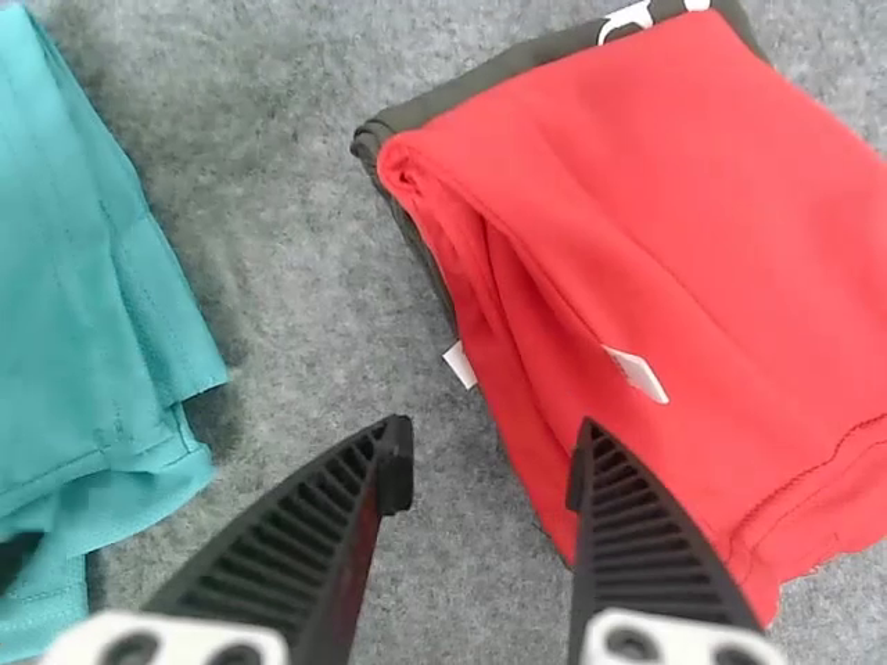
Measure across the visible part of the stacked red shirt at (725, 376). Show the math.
True span ≈ 19.1 cm
Endpoints: (559, 32), (817, 566)
Apparent span = √((817 − 559)² + (566 − 32)²) = 593 px
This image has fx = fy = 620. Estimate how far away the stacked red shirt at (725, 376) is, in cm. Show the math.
Depth = focal length × true span / apparent span = 620 × 19.1 / 593 = 20.0 cm
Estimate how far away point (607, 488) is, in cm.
10.8
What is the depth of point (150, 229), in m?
0.20
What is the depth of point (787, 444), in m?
0.18
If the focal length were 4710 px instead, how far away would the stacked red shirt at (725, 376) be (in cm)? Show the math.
Depth = focal length × true span / apparent span = 4710 × 19.1 / 593 = 151.7 cm
